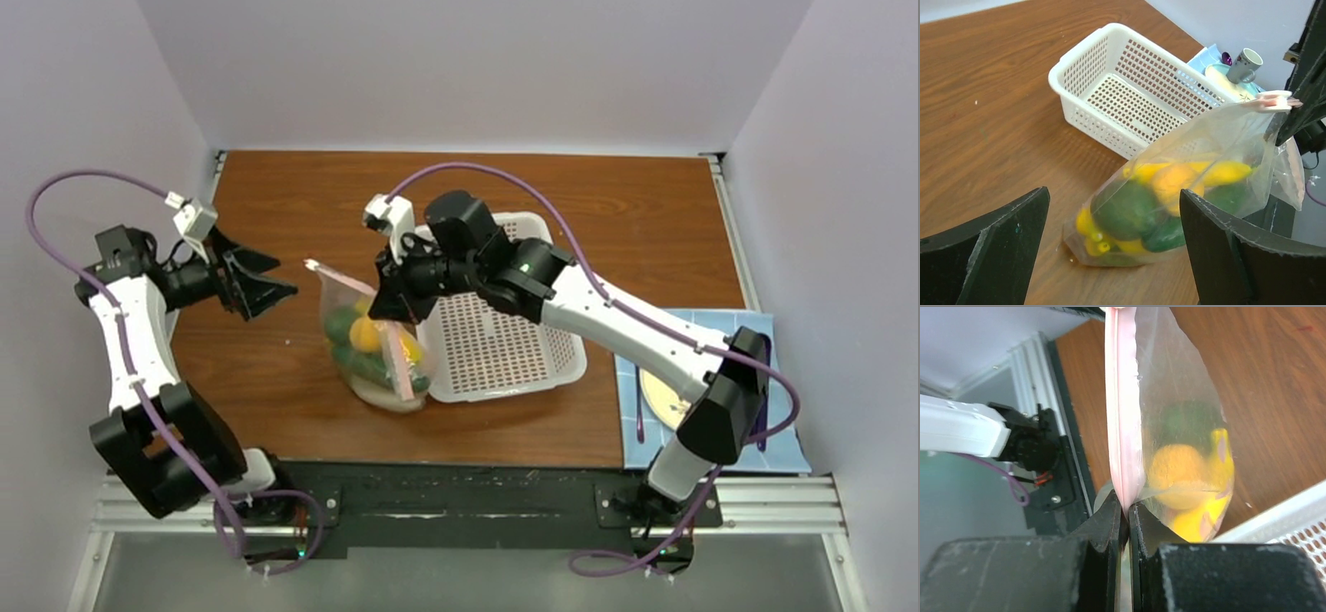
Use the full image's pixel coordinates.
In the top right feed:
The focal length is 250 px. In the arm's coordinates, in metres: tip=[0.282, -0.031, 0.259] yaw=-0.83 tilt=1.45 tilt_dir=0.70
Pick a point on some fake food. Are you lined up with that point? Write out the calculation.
Fake food: at (1164, 191)
Spot straight below the gripper: (1064, 268)
Offset right in the picture ≈ 0.075 m
Offset up in the picture ≈ 0.049 m
Picture right, in the arm's axes = (cos(yaw), sin(yaw)) = (cos(-0.83), sin(-0.83)) = (0.675, -0.738)
Picture up, in the arm's axes = (-sin(yaw), cos(yaw)) = (0.738, 0.675)
Move = offset right · picture right + offset up · picture up = 0.075 · (0.675, -0.738) + 0.049 · (0.738, 0.675) = (0.087, -0.022) m
Goal = tip + move = (0.282, -0.031) + (0.087, -0.022) = (0.369, -0.053) m
Distance to move = √(0.087² + (-0.022)²) = 0.090 m
Lined up (within 0.02 m)? 0.090 ≥ 0.02, so no
